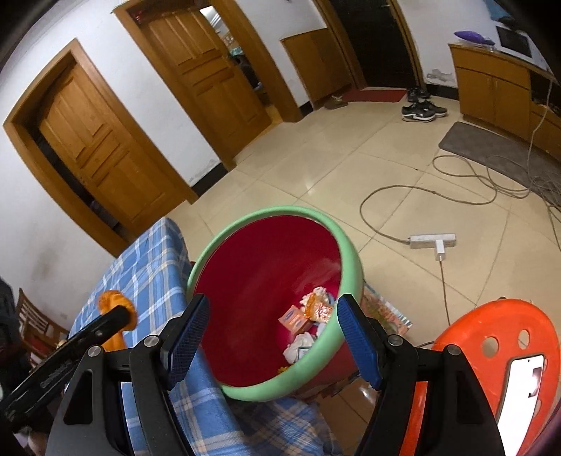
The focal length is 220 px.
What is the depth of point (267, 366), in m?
0.334
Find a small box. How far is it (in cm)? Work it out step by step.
Pixel: (298, 321)
Opposite edges: (287, 329), (303, 313)
Span in pixels = sqrt((303 - 287)^2 + (329 - 313)^2) = 23 px
Actual span ≈ 4.4 cm
Distance from the camera = focal length * actual span / span in pixels = 220 * 4.4 / 23 = 42.1 cm
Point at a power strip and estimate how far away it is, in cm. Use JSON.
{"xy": [433, 240], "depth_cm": 61.5}
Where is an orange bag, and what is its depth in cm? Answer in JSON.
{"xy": [112, 305], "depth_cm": 15.2}
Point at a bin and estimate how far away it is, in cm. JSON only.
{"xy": [347, 252], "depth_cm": 18.9}
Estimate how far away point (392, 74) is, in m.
1.588
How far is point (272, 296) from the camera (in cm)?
41.5
